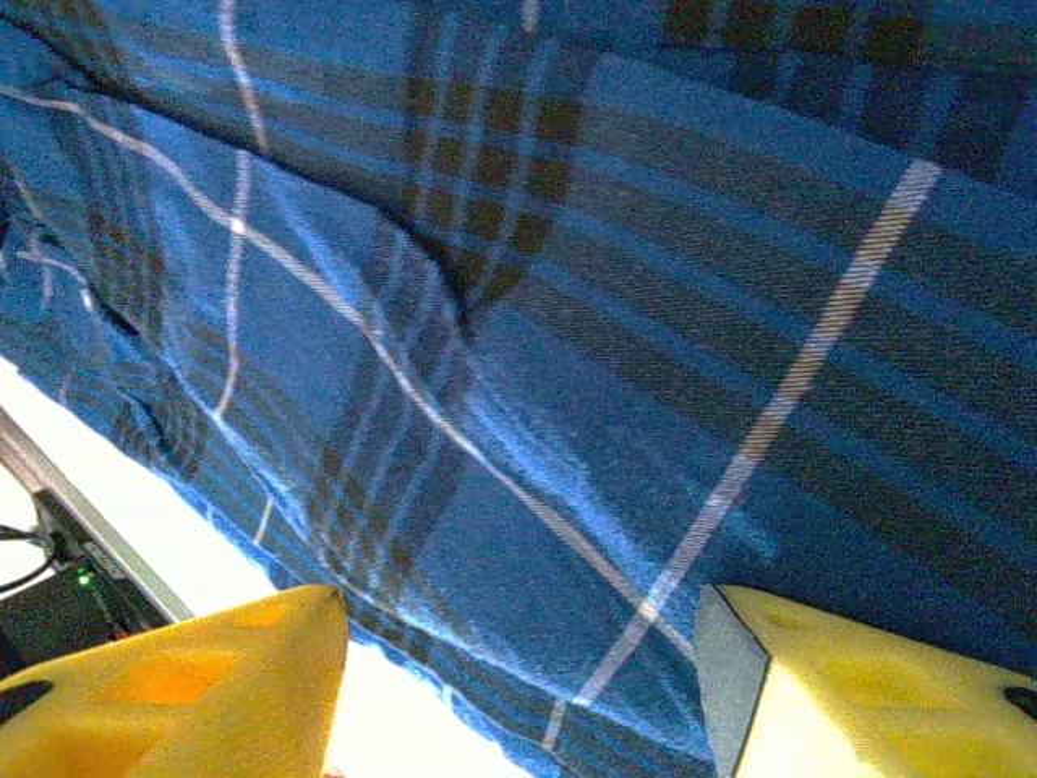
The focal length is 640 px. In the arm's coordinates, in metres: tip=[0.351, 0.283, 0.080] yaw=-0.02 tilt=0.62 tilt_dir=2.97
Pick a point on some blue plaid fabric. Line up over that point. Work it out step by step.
Blue plaid fabric: at (537, 407)
Going straight down, the gripper lands at: (619, 522)
Offset right in the image ≈ -0.018 m
Offset up in the image ≈ 0.019 m
Image right, in the arm's axes = (cos(yaw), sin(yaw)) = (cos(-0.02), sin(-0.02)) = (1.000, -0.020)
Image up, in the arm's axes = (-sin(yaw), cos(yaw)) = (0.020, 1.000)
Move = offset right × image right + offset up × image up = -0.018 × (1.000, -0.020) + 0.019 × (0.020, 1.000) = (-0.018, 0.019) m
New position = tip + move = (0.351, 0.283) + (-0.018, 0.019) = (0.333, 0.302) m
Length of the move = √((-0.018)² + 0.019²) = 0.026 m
Already lined up (within 0.02 m)? 0.026 ≥ 0.02, so no
